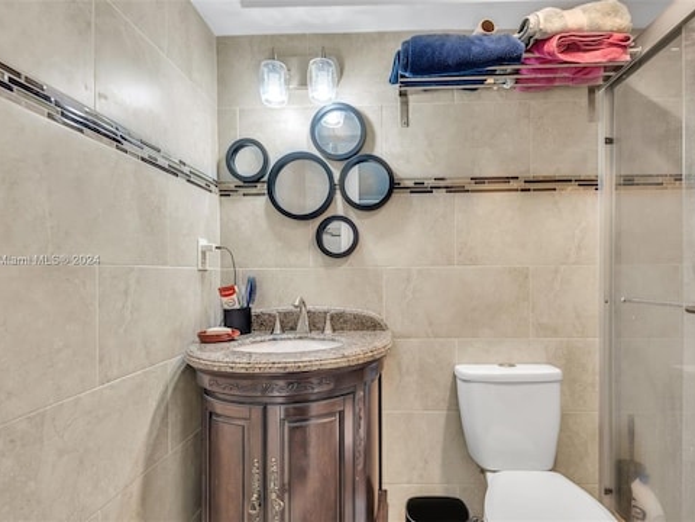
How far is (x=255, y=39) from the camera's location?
5.82 ft

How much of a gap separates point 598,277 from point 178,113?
1.73 meters

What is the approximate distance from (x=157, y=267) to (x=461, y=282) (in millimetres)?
1129

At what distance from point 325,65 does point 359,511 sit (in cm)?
160

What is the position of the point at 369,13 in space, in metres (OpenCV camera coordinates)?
(0.09, -0.96, 1.60)

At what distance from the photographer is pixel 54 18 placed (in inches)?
35.8

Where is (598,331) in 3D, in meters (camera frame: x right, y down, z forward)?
(1.06, 0.29, 1.65)

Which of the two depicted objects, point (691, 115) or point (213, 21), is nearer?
point (691, 115)

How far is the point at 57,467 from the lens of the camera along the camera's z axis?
0.90m

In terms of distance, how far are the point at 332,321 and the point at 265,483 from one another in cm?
67

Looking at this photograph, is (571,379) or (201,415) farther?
(571,379)

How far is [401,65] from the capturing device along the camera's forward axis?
1441 mm

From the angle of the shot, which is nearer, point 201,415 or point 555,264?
point 201,415

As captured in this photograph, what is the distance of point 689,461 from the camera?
1217mm

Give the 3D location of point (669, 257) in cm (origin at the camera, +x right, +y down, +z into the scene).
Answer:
(109, -1, 131)

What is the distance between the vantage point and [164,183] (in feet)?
4.38

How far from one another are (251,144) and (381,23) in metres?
0.72

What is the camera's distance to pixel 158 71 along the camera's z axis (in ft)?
4.29

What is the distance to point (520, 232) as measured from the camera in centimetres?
168

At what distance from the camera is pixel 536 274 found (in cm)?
167

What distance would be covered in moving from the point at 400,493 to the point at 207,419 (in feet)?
2.99

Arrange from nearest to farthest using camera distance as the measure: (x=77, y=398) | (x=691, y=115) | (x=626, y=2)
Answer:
(x=77, y=398), (x=691, y=115), (x=626, y=2)

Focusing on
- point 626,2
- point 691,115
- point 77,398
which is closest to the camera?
point 77,398
